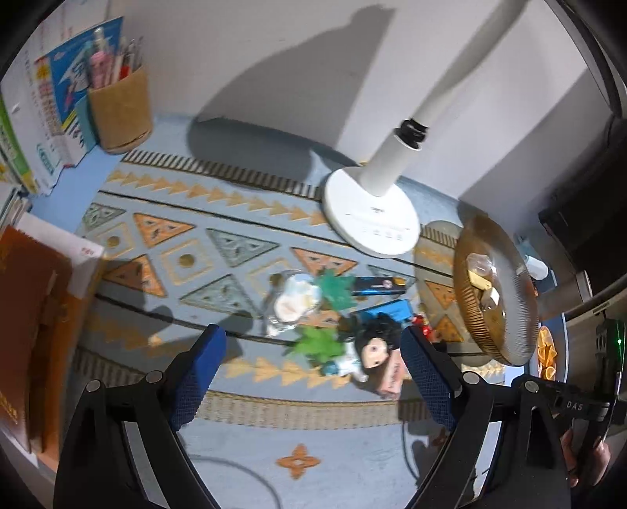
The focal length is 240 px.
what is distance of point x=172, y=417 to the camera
around 54 mm
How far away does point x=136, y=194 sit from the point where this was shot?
around 242 mm
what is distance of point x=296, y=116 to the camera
around 322 mm
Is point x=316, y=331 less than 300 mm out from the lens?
yes
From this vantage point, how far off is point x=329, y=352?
around 221 mm
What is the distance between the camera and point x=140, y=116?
around 237 mm
